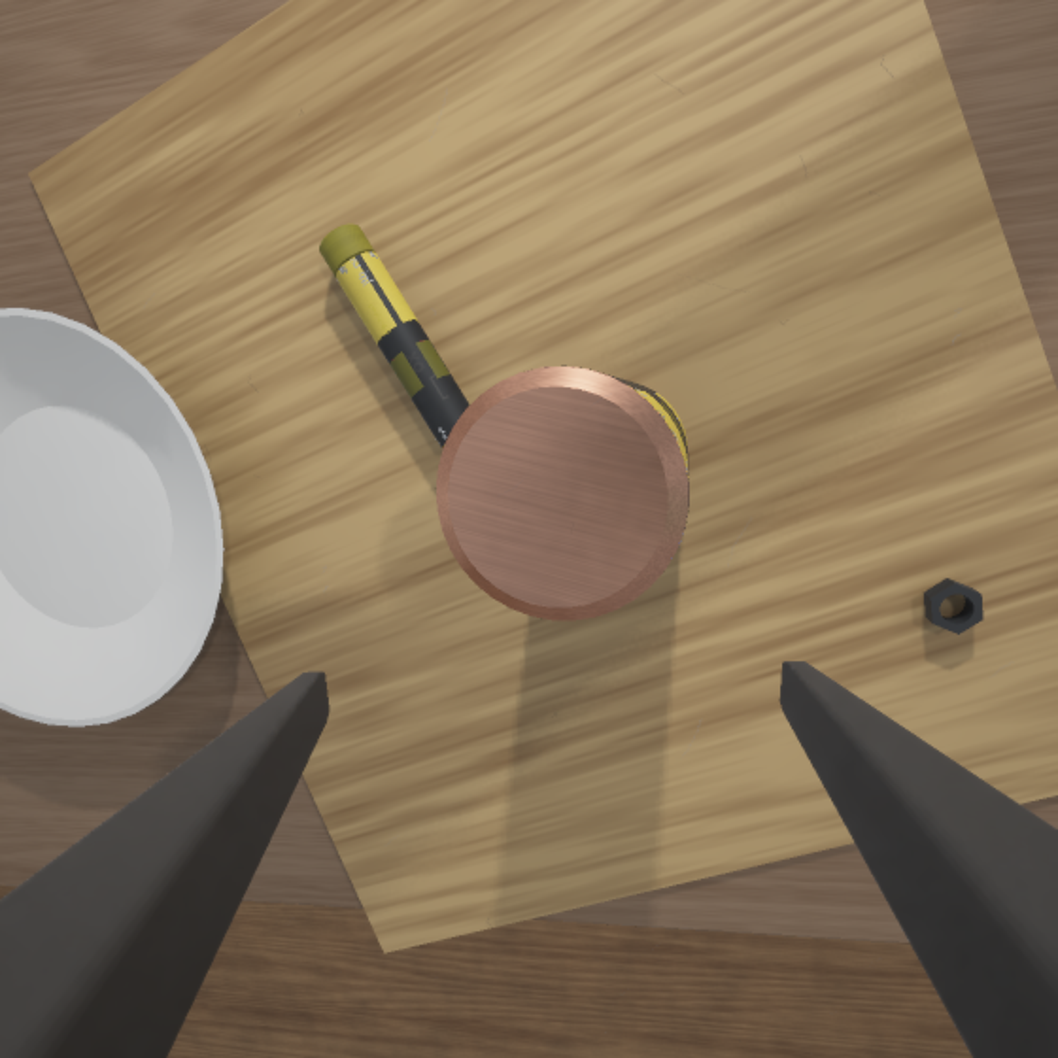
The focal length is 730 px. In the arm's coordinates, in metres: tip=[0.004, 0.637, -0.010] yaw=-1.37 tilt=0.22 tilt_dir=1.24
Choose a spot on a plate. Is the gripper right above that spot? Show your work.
Plate: pixel (97, 528)
Where the gripper would land: (591, 602)
Error right in the image ~ -0.239 m
Error up in the image ~ -0.009 m, after correcting for the viewing angle (in raw pixels, the point is above the landing spot)
Image right, in the arm's axes = (cos(yaw), sin(yaw)) = (cos(-1.37), sin(-1.37)) = (0.199, -0.980)
Image up, in the arm's axes = (-sin(yaw), cos(yaw)) = (0.980, 0.199)
Move = error right * image right + error up * image up = -0.239 * (0.199, -0.980) + (-0.009) * (0.980, 0.199) = (-0.056, 0.232) m
Target = tip + move = (0.004, 0.637) + (-0.056, 0.232) = (-0.052, 0.869) m
Distance to move = sqrt((-0.056)**2 + 0.232**2) = 0.239 m
Lined up (within 0.02 m)? 0.239 >= 0.02, so no
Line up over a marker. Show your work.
Marker: pixel (393, 329)
Where the gripper would land: (591, 602)
Error right in the image ~ -0.086 m
Error up in the image ~ 0.069 m
Image right, in the arm's axes = (cos(yaw), sin(yaw)) = (cos(-1.37), sin(-1.37)) = (0.199, -0.980)
Image up, in the arm's axes = (-sin(yaw), cos(yaw)) = (0.980, 0.199)
Move = error right * image right + error up * image up = -0.086 * (0.199, -0.980) + 0.069 * (0.980, 0.199) = (0.051, 0.098) m
Target = tip + move = (0.004, 0.637) + (0.051, 0.098) = (0.055, 0.735) m
Distance to move = sqrt(0.051**2 + 0.098**2) = 0.110 m
Lined up already (within 0.02 m)? 0.110 >= 0.02, so no
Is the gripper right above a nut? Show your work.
Nut: pixel (964, 616)
Where the gripper would land: (591, 602)
Error right in the image ~ 0.115 m
Error up in the image ~ -0.039 m
Image right, in the arm's axes = (cos(yaw), sin(yaw)) = (cos(-1.37), sin(-1.37)) = (0.199, -0.980)
Image up, in the arm's axes = (-sin(yaw), cos(yaw)) = (0.980, 0.199)
Move = error right * image right + error up * image up = 0.115 * (0.199, -0.980) + (-0.039) * (0.980, 0.199) = (-0.015, -0.120) m
Target = tip + move = (0.004, 0.637) + (-0.015, -0.120) = (-0.011, 0.517) m
Distance to move = sqrt((-0.015)**2 + (-0.120)**2) = 0.121 m
Lined up (within 0.02 m)? 0.121 >= 0.02, so no
